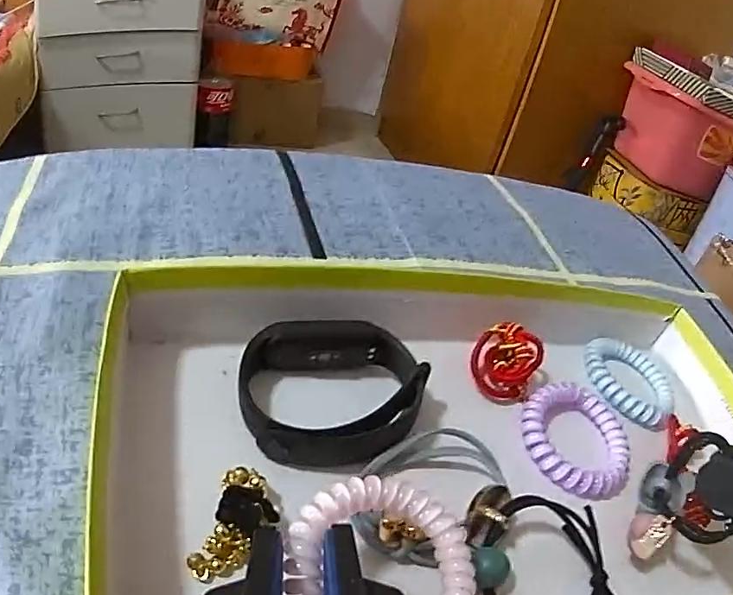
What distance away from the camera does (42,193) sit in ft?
0.828

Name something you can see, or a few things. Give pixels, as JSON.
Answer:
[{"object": "pale pink spiral band", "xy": [447, 563]}, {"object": "black fitness band", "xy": [334, 399]}]

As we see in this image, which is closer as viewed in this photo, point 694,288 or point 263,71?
point 694,288

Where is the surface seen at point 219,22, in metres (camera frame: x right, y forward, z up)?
(-0.379, 1.323, 0.797)

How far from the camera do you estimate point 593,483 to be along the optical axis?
0.177 m

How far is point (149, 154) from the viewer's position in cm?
30.6

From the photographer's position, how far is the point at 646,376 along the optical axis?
248mm

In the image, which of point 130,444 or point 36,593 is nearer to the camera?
point 36,593

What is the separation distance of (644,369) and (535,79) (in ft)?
2.944

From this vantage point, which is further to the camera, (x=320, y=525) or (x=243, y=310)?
(x=243, y=310)

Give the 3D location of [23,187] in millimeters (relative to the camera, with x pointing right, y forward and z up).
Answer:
(-191, 255, 73)

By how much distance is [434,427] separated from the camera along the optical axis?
0.186 meters

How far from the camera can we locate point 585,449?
19.8cm

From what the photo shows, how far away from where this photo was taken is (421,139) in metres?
1.454

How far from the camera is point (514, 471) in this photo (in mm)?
180

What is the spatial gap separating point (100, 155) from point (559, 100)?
0.969 metres

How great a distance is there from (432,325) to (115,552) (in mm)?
146

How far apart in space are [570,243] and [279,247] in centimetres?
20.3
